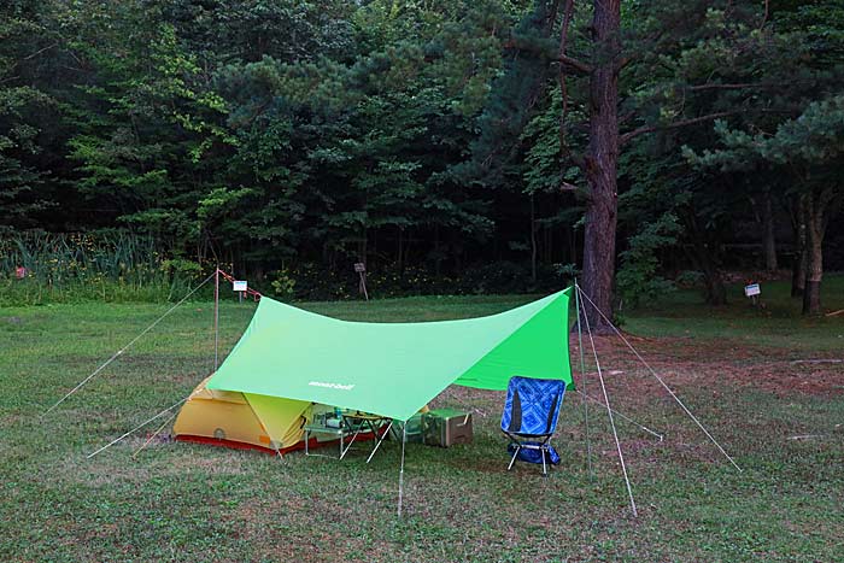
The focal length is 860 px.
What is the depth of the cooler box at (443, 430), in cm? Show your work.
Endpoints: (421, 428), (473, 428)
Real size ≈ 38.8 cm
Size in pixels = 473 - 421 = 52 px
Depth = focal length * real size / size in pixels = 860 * 38.8 / 52 = 641.7 cm
